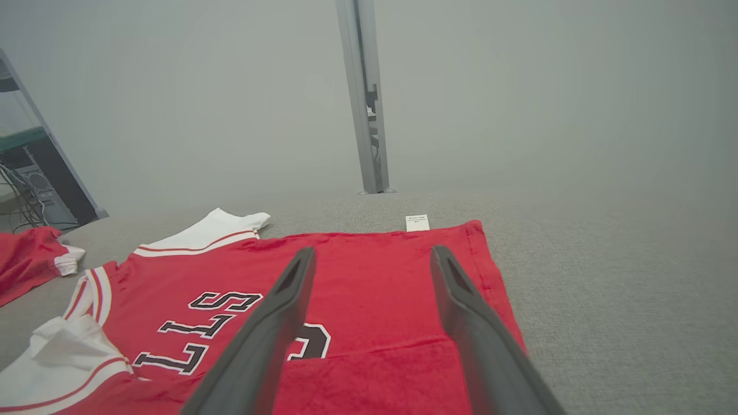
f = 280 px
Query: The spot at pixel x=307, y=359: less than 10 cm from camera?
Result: Nope
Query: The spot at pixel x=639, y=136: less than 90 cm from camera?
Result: Yep
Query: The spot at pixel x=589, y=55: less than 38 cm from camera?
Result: Nope
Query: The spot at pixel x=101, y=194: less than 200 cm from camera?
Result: Yep
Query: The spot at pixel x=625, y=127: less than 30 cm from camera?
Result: Nope
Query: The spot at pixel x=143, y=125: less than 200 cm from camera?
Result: Yep
